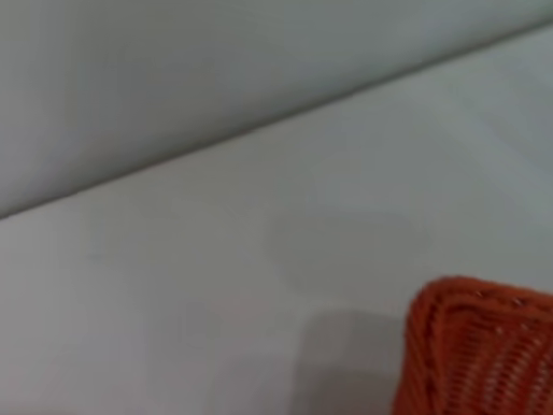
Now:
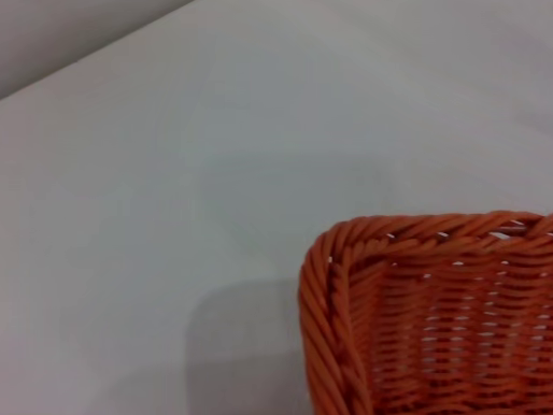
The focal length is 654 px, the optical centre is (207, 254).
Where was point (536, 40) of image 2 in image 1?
out of view
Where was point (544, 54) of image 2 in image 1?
out of view
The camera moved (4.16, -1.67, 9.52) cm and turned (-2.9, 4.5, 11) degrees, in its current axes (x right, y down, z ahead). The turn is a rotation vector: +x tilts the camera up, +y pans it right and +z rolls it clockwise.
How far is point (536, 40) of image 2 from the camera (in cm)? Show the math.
In image 1: out of view, so can't triangulate
Depth: about 46.9 cm
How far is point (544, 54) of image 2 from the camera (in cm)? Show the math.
In image 1: out of view, so can't triangulate
Depth: about 46.2 cm
